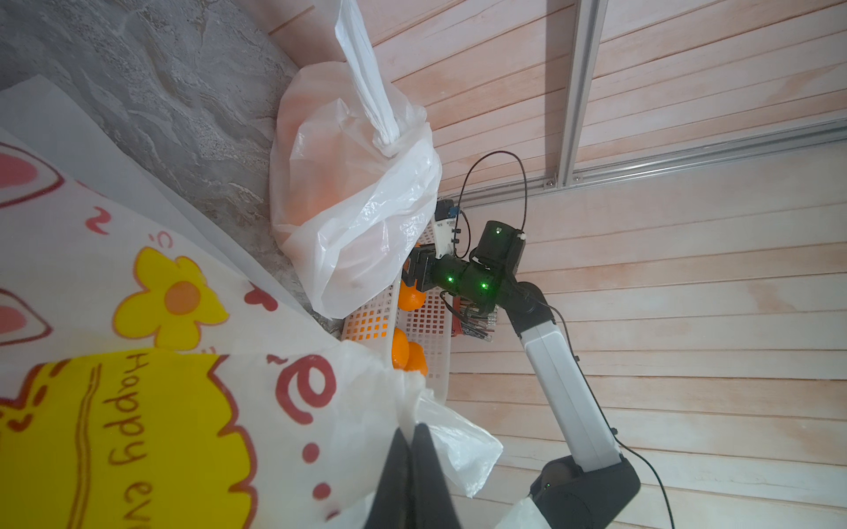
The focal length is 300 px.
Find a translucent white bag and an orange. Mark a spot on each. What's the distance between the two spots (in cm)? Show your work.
Translucent white bag: at (354, 158), depth ≈ 29.8 cm
Orange: at (401, 342), depth ≈ 49.4 cm
Offset across the image ≈ 22.1 cm
Depth offset = 49.4 - 29.8 = 19.6 cm
Total distance = √(offset across the image² + depth offset²) = √(22.1² + 19.6²) = 29.5 cm
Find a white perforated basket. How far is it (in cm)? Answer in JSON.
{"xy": [425, 324], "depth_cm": 62.0}
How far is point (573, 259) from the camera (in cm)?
72.6
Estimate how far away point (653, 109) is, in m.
0.548
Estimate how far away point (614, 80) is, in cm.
49.1
